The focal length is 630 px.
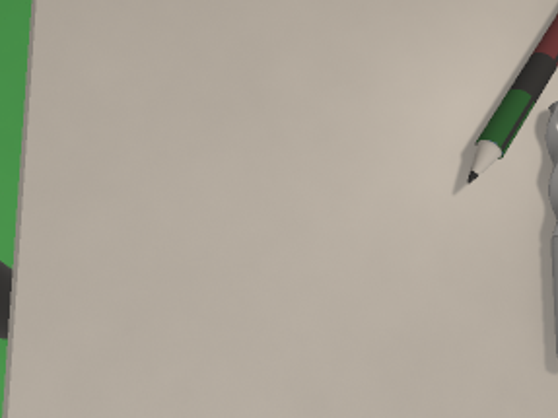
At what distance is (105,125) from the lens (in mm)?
228

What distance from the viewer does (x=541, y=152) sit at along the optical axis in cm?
25.8

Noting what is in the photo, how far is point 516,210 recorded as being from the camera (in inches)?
9.80

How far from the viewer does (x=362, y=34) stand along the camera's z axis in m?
0.257

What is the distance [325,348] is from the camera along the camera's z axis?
0.222m

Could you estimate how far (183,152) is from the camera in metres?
0.231

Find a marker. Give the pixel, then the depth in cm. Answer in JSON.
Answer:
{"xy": [545, 59], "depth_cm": 25.6}

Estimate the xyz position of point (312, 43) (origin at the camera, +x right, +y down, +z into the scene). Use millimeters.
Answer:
(14, -67, 251)

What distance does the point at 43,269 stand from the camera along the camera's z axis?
8.37 inches

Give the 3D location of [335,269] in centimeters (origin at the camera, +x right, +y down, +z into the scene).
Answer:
(2.1, 2.2, 23.0)

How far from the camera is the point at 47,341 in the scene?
207 millimetres
